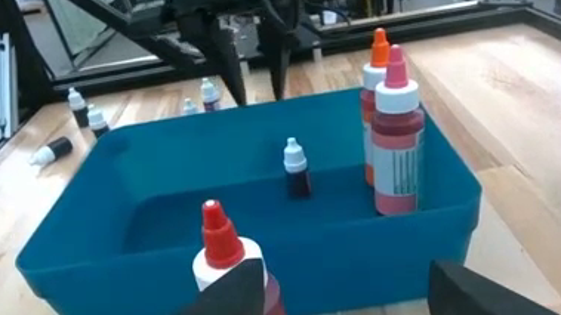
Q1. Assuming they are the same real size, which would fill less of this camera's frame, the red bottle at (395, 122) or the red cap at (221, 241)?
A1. the red bottle

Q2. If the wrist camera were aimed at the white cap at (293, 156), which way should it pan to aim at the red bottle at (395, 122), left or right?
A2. right

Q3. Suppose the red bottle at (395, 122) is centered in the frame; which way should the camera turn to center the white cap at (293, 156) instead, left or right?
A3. left

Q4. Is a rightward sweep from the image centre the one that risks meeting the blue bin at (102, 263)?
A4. no

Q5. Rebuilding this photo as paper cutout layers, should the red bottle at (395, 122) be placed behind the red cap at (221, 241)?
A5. yes

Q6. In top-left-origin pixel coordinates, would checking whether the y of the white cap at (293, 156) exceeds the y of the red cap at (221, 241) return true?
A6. no

